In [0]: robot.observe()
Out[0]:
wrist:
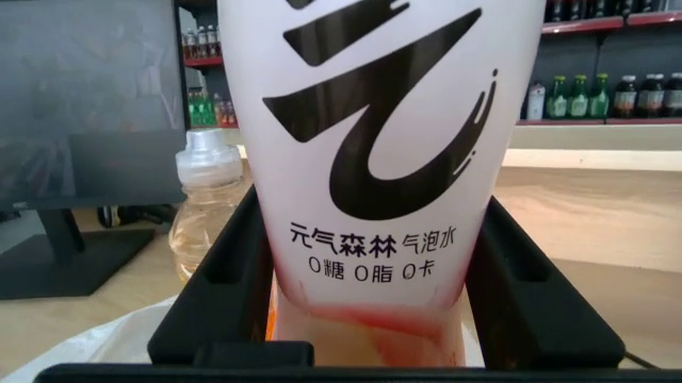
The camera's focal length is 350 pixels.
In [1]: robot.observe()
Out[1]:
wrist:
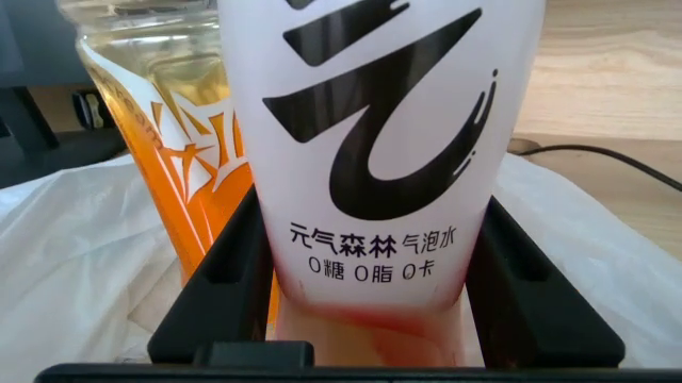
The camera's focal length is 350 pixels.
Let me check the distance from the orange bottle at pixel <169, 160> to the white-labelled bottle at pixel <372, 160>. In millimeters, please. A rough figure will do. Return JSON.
{"result_mm": 95}
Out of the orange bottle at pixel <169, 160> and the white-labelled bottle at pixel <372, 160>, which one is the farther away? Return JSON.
{"result": "orange bottle"}
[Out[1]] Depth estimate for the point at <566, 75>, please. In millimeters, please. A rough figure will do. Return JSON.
{"result_mm": 349}
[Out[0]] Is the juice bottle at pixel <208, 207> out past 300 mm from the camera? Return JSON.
{"result": false}
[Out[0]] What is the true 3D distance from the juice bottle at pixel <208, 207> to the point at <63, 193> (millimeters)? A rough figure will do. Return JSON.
{"result_mm": 398}
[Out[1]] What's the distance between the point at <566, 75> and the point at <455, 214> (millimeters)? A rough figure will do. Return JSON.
{"result_mm": 365}
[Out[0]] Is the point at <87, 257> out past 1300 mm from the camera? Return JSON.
{"result": false}
